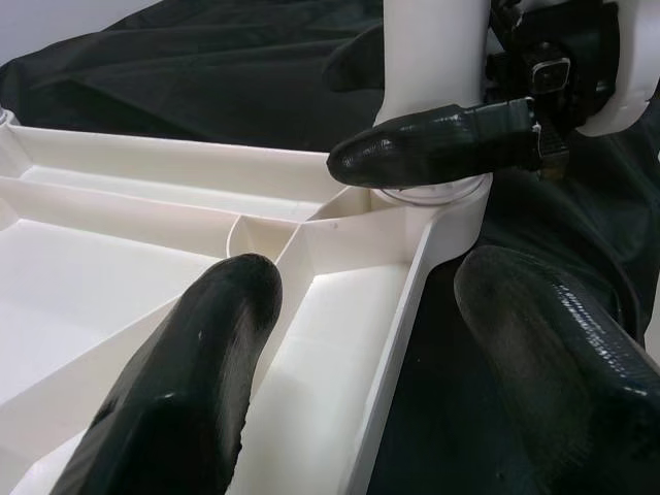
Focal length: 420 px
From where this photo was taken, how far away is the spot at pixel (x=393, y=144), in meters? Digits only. 0.149
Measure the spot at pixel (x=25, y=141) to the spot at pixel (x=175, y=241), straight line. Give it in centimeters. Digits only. 16.4
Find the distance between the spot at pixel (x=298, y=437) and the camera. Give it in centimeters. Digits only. 15.1
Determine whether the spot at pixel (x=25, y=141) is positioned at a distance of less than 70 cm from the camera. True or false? True
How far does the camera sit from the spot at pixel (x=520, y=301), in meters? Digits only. 0.075
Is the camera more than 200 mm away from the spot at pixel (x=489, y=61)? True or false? False
